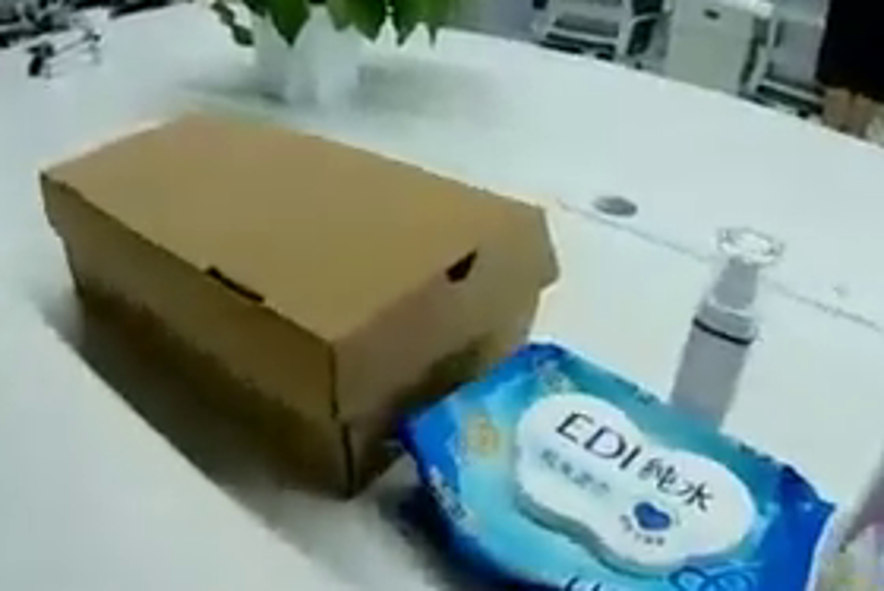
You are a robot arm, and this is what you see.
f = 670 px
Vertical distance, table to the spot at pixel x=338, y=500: 0 in
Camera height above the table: 9 in
